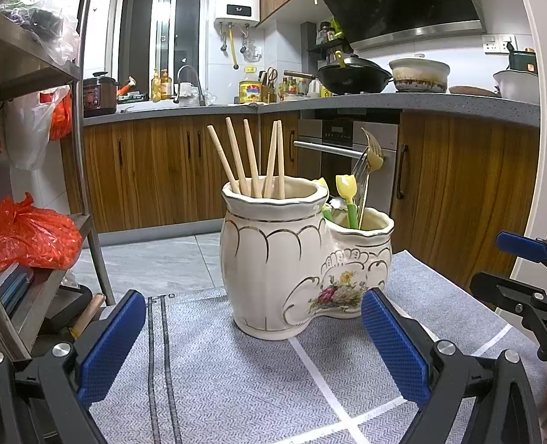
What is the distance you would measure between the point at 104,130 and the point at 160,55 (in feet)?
3.198

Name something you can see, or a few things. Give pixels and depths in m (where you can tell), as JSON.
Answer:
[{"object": "wooden cabinetry", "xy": [149, 177], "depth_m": 1.410}, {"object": "grey cloth", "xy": [237, 391], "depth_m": 0.174}, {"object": "double ceramic holder", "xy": [298, 264], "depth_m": 0.195}, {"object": "orange bag", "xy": [9, 234]}]

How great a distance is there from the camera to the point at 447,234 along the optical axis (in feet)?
1.840

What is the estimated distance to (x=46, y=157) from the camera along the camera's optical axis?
934mm

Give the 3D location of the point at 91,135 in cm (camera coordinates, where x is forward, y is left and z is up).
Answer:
(118.4, 99.5, 48.3)

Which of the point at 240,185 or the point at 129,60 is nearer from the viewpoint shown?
the point at 240,185

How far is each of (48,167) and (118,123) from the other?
46.5cm

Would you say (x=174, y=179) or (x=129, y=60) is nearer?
(x=174, y=179)

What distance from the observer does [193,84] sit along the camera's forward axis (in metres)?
1.836

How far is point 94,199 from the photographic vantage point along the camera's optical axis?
131.2 centimetres

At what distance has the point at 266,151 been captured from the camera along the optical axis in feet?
5.046

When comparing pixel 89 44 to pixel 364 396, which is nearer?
pixel 364 396

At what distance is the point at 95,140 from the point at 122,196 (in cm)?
36.7

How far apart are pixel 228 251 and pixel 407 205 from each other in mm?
625

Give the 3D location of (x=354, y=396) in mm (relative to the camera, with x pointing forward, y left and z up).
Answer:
(169, -65, -133)

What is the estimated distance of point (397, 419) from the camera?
0.467 ft

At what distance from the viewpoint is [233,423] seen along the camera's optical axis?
5.76 inches

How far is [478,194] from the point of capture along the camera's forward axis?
46.6 cm
